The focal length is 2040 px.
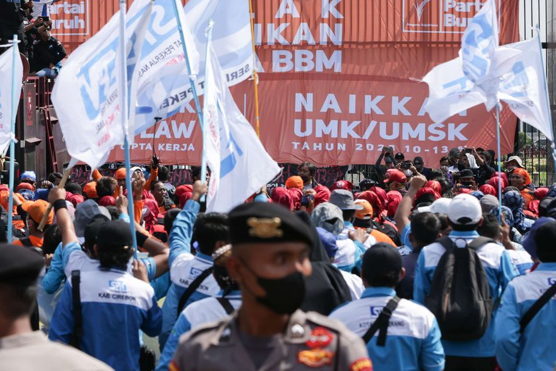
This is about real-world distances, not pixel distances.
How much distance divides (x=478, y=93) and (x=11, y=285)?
13953 mm

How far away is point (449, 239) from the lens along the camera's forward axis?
11.0 metres

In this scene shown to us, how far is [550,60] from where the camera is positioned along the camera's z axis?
42.9 metres

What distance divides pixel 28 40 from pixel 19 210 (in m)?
13.6

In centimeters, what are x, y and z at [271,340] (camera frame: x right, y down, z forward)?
(-2, 39, 512)

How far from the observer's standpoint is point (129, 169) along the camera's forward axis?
1114 cm

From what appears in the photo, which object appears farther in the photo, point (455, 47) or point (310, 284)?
point (455, 47)

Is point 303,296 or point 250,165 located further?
point 250,165

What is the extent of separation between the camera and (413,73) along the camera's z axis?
40.3m

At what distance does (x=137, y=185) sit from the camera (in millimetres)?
14174

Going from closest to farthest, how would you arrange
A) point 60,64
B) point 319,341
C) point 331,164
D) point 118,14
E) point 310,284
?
point 319,341, point 310,284, point 118,14, point 60,64, point 331,164

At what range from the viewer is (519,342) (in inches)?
383

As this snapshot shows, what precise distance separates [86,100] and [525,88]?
6.51m

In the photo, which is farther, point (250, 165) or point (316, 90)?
point (316, 90)

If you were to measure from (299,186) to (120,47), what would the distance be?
9284 mm

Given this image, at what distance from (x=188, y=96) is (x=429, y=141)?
25.5m

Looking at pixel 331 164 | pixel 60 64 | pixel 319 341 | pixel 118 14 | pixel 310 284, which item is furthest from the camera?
pixel 331 164

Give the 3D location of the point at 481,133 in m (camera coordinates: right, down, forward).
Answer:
(3.91, -1.00, 39.34)

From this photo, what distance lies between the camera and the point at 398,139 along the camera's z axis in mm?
39940

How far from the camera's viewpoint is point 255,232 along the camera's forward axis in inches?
205

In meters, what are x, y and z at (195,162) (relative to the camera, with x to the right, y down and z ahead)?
(-1.64, -0.47, 40.70)

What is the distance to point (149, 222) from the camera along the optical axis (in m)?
18.5

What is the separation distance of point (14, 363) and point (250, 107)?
34.6m
